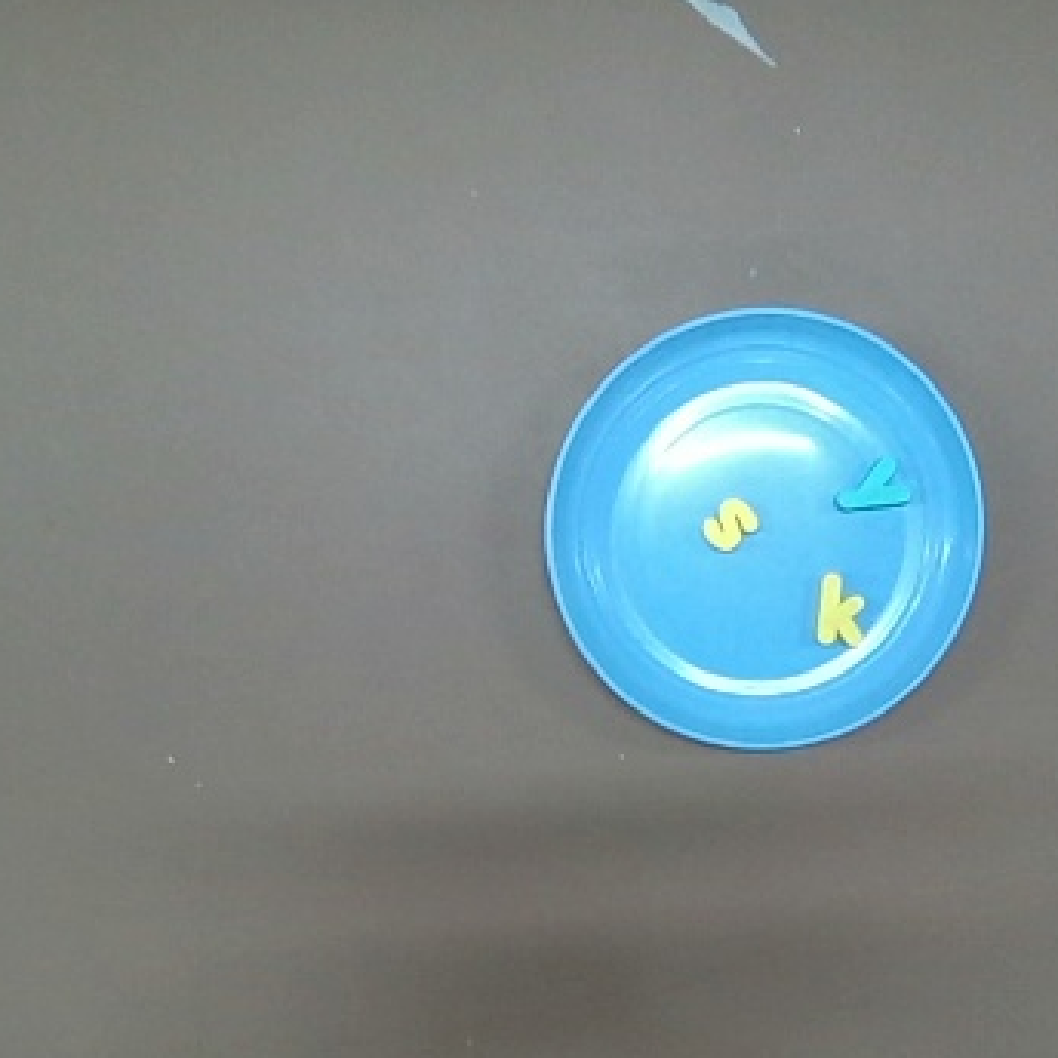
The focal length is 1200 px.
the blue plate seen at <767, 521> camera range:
55.1 cm
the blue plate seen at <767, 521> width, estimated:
19.7 cm
